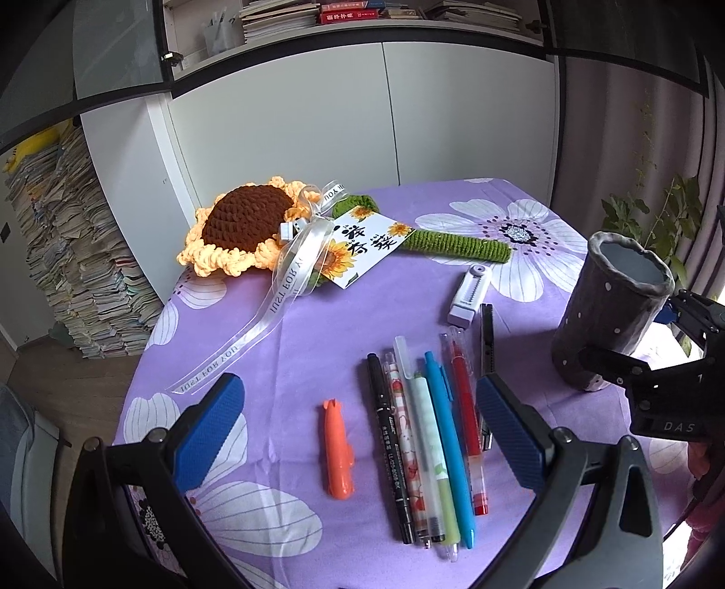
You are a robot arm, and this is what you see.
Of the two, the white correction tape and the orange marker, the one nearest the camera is the orange marker.
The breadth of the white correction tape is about 2.5cm.
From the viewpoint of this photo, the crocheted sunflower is 29.8cm away.
